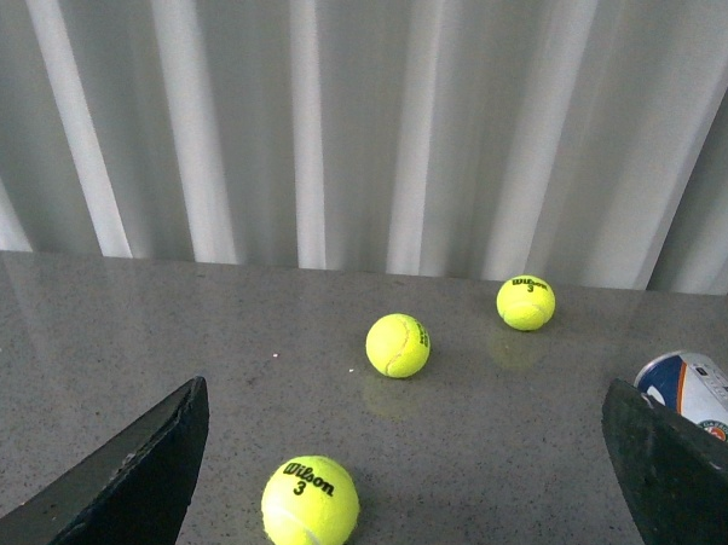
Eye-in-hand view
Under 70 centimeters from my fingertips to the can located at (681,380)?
yes

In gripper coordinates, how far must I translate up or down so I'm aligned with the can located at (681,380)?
down: 18.9 centimeters

